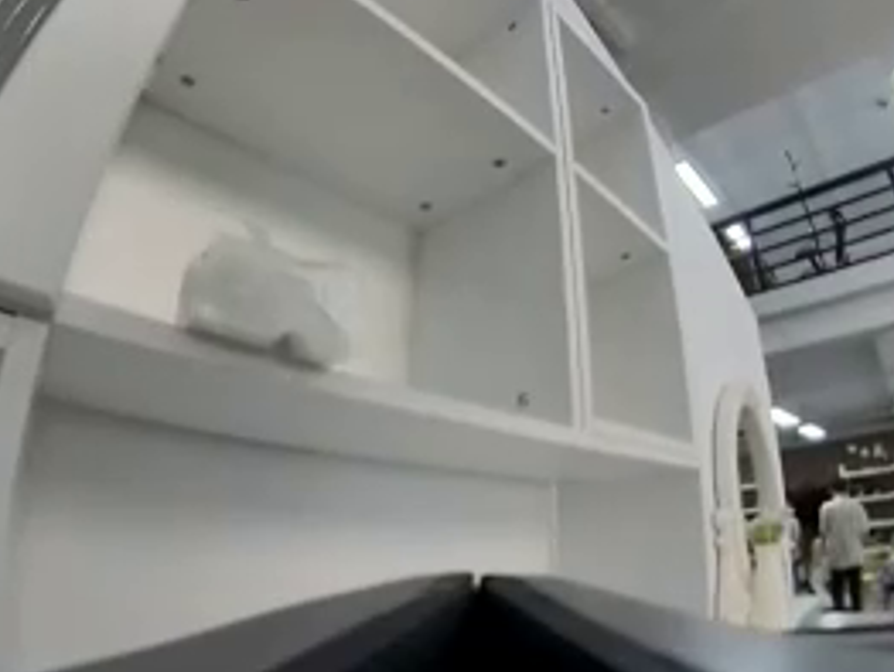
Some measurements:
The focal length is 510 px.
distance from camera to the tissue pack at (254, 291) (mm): 245
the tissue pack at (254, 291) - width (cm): 4.9
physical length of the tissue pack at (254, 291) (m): 0.080
